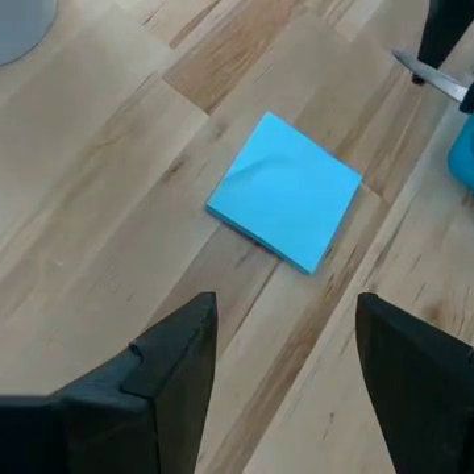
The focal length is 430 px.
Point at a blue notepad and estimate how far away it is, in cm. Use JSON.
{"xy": [281, 198], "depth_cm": 26.4}
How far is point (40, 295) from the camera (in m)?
0.222
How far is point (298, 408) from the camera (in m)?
0.249
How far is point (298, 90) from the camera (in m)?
0.293
